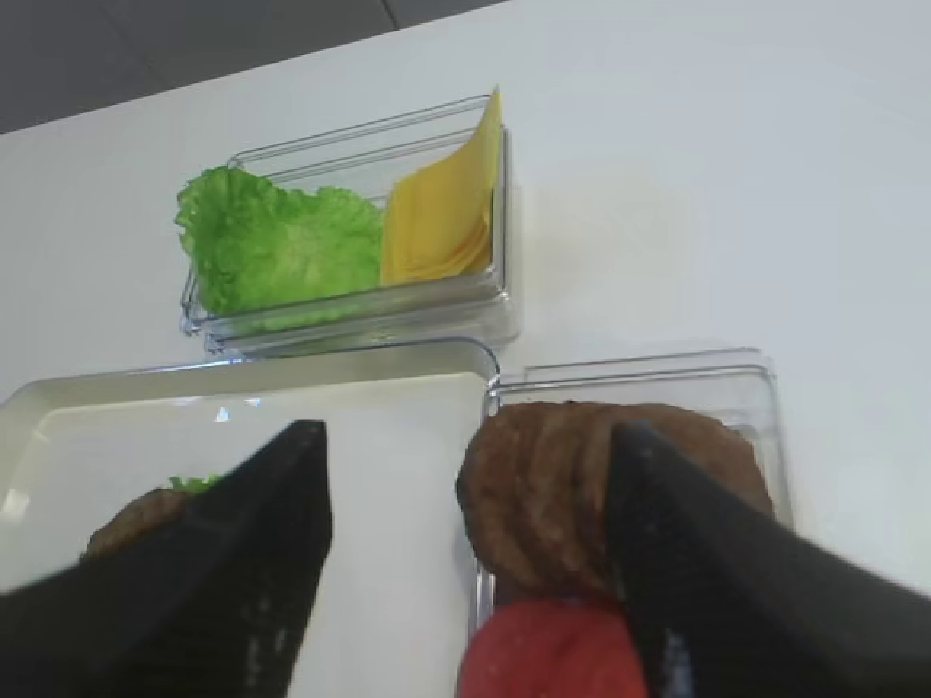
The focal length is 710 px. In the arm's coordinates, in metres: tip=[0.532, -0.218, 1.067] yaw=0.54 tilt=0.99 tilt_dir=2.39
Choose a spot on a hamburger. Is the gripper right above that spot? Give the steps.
Hamburger: at (138, 515)
Spot straight below the gripper: (678, 654)
Offset right in the picture: about -0.264 m
Offset up in the picture: about 0.075 m
Picture right, in the arm's axes = (cos(yaw), sin(yaw)) = (cos(0.54), sin(0.54)) = (0.858, 0.514)
Picture up, in the arm's axes = (-sin(yaw), cos(yaw)) = (-0.514, 0.858)
Move = offset right * picture right + offset up * picture up = -0.264 * (0.858, 0.514) + 0.075 * (-0.514, 0.858) = (-0.265, -0.071) m
Target = tip + move = (0.532, -0.218) + (-0.265, -0.071) = (0.267, -0.289) m
Distance to move = sqrt((-0.265)^2 + (-0.071)^2) = 0.274 m
Lined up (within 0.02 m)? 0.274 >= 0.02, so no
